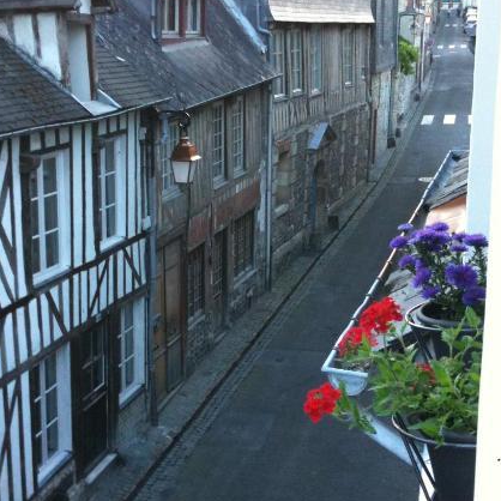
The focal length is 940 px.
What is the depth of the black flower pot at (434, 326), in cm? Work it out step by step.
Edge pixels: (406, 316), (447, 345)
True span ≈ 21.2 cm
Span in pixels = √((447 - 406)² + (345 - 316)²) = 50 px
Distance from the camera = focal length · true span / span in pixels = 940 · 21.2 / 50 = 398.6 cm
